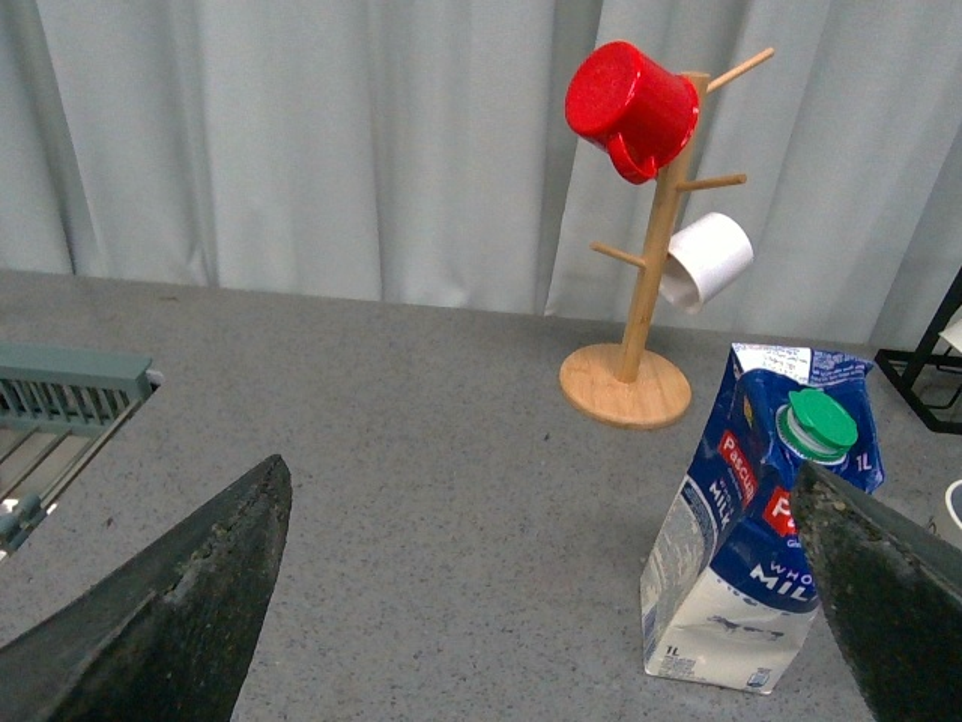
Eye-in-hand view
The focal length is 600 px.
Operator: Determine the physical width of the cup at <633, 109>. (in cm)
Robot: 6.6 cm
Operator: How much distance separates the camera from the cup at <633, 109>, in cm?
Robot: 39.5 cm
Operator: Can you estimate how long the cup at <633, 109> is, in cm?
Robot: 9.2 cm
